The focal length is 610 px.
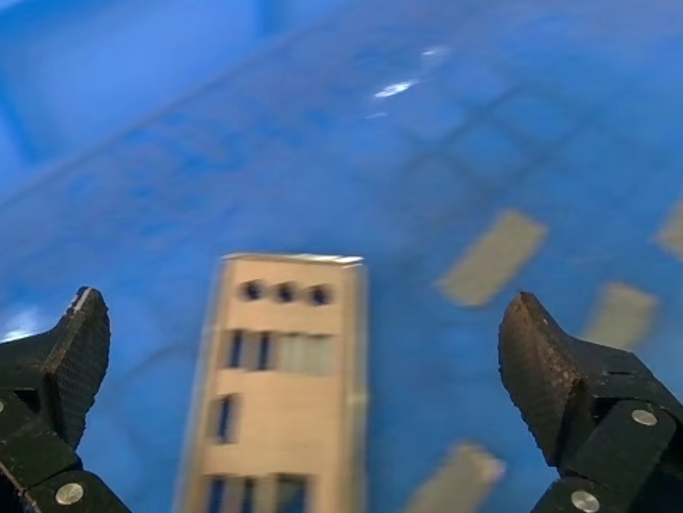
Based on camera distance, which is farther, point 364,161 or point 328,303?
point 364,161

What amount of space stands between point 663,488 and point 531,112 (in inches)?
7.18

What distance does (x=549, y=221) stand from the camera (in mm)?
223

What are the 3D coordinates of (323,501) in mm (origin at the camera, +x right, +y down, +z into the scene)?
(-5, 63, 155)

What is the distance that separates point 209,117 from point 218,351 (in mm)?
113

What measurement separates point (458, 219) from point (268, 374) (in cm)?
9.1

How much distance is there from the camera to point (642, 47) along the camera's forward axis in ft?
0.948

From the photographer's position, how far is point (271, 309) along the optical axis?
18.8cm

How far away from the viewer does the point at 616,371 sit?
125 millimetres

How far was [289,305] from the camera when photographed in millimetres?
189

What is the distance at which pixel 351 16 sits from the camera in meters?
0.299

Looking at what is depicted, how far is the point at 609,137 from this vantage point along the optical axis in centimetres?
25.1

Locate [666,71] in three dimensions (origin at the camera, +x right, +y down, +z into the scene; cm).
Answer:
(13.7, -7.9, 27.9)

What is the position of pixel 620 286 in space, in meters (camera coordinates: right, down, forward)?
(0.089, 0.010, 0.207)

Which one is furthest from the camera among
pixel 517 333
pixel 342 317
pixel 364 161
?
pixel 364 161

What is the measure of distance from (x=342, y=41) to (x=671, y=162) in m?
0.144

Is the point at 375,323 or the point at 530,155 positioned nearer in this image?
the point at 375,323

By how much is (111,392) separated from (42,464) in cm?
9.3

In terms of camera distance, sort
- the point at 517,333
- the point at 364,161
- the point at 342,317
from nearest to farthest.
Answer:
the point at 517,333
the point at 342,317
the point at 364,161

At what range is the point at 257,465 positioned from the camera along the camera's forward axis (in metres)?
0.160

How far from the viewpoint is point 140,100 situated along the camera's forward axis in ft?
0.805
